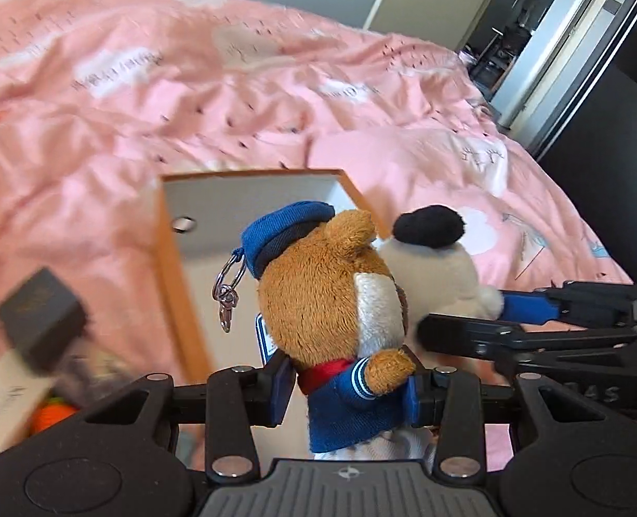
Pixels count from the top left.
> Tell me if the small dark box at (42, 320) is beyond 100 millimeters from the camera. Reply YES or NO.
YES.
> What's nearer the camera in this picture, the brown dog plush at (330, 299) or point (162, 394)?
Point (162, 394).
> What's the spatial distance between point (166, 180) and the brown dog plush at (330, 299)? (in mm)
About 281 millimeters.
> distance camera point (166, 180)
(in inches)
About 13.8 inches.
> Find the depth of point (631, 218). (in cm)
About 147.6 centimeters.
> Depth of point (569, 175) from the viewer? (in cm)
About 175.5 centimeters.
